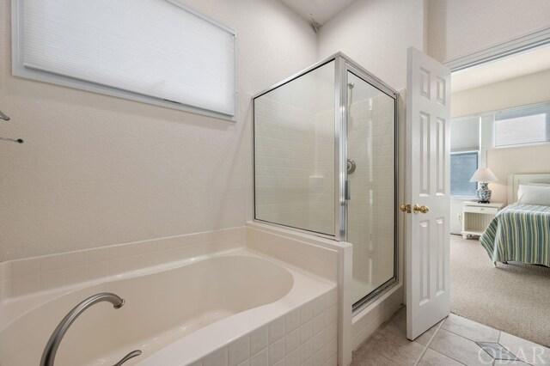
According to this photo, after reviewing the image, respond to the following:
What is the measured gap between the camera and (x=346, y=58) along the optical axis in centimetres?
145

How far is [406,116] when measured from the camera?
1.53 meters

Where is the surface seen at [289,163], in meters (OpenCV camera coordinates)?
(0.14, -0.20, 2.29)

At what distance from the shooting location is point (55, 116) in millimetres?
1229

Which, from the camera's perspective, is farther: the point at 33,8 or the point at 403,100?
the point at 403,100

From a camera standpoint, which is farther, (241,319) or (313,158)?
(313,158)

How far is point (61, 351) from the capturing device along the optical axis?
3.55 feet

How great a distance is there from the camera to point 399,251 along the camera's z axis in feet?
6.70

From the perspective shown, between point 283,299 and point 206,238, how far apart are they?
87 centimetres

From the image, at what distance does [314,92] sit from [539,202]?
13.0ft

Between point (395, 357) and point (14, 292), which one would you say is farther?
point (395, 357)

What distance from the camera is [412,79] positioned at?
152 cm

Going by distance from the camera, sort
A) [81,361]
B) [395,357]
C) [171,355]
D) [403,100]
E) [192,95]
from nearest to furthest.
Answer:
[171,355] < [81,361] < [395,357] < [192,95] < [403,100]

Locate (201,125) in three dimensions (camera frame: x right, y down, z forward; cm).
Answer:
(-57, -44, 174)

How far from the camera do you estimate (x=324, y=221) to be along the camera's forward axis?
162 centimetres

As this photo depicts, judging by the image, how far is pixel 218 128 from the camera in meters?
1.84

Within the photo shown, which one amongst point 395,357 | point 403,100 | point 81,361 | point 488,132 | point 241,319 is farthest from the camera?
point 488,132

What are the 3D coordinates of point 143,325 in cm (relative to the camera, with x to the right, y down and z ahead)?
(-80, 86, 136)

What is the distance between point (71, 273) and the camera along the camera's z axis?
4.14ft

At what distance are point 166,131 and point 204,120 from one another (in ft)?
0.99

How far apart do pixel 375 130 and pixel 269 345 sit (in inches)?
71.3

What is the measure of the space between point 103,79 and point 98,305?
4.21ft

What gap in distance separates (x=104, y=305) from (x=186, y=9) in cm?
200
